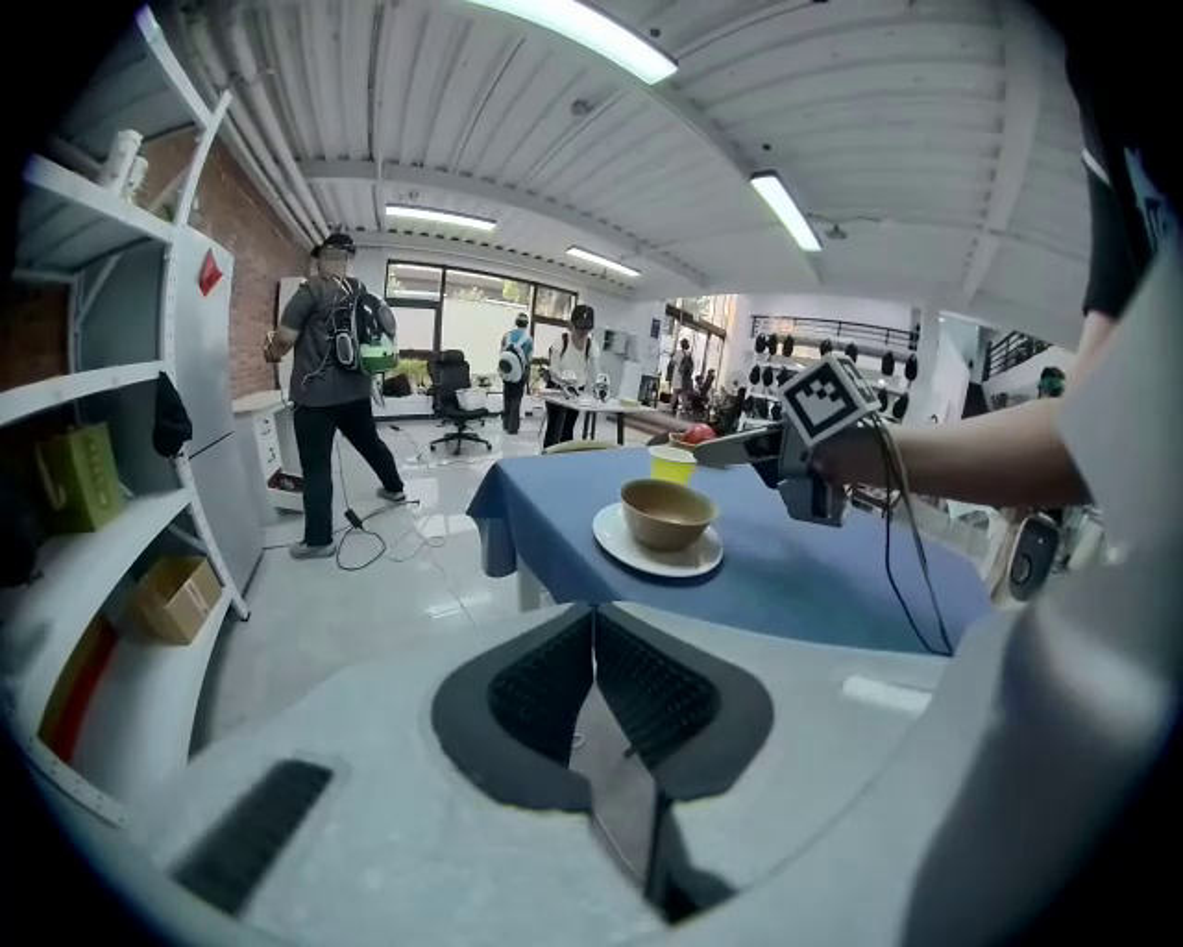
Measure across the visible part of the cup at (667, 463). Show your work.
Actual size: about 6.8 cm
Endpoints: (650, 460), (694, 469)
Size in pixels = sqrt((694 - 650)^2 + (469 - 460)^2) = 45 px
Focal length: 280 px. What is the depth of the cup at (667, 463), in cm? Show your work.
Distance from the camera = focal length * actual size / size in pixels = 280 * 6.8 / 45 = 42.3 cm
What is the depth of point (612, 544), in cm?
29.6
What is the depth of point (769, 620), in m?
0.217
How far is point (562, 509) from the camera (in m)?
0.381
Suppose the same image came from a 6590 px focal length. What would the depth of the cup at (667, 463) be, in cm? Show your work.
Distance from the camera = focal length * actual size / size in pixels = 6590 * 6.8 / 45 = 995.8 cm
